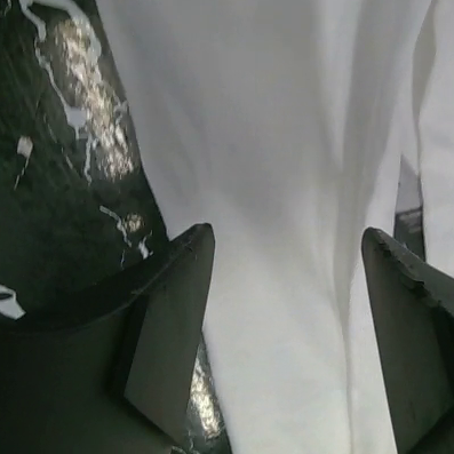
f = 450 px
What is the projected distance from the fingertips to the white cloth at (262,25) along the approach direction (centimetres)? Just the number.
5.2

